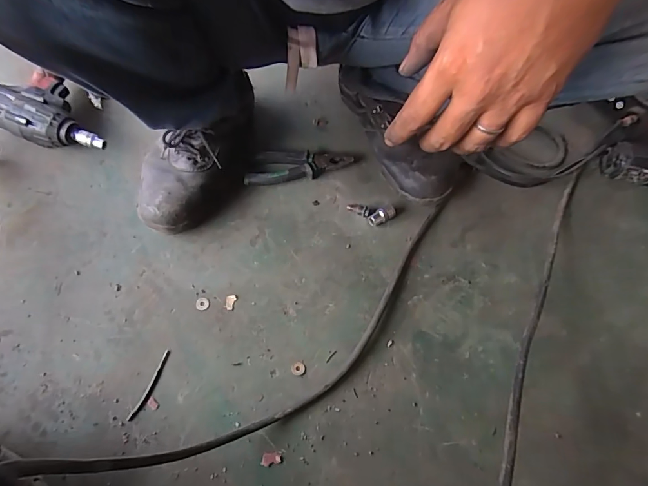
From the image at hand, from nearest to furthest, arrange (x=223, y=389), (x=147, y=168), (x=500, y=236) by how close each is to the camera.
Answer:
(x=223, y=389)
(x=147, y=168)
(x=500, y=236)

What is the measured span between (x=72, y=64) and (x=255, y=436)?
429mm

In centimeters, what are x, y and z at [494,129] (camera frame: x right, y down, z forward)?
(11.2, -7.4, 26.3)

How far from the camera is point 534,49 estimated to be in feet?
0.737

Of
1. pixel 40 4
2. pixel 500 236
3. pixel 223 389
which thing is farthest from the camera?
pixel 500 236

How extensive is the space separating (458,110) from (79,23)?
255 mm

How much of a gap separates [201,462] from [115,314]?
226mm

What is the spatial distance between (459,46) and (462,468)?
46.6 cm

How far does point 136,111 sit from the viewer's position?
0.377m

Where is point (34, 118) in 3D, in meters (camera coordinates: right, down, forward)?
(-0.430, -0.184, 0.556)

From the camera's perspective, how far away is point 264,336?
0.519m

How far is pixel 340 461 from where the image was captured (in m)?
0.462

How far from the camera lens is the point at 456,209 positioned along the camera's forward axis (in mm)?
625

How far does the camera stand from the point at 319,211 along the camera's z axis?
0.608 m

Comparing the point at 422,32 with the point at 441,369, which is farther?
the point at 441,369

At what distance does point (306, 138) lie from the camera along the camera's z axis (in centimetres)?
66.3

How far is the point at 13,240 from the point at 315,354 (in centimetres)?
46.9

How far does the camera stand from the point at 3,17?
0.229m

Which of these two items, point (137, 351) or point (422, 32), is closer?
point (422, 32)

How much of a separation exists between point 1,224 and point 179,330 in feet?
1.049

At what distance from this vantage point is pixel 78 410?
457 mm

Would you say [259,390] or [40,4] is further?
[259,390]

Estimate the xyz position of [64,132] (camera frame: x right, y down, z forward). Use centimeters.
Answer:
(-39.5, -16.8, 57.0)
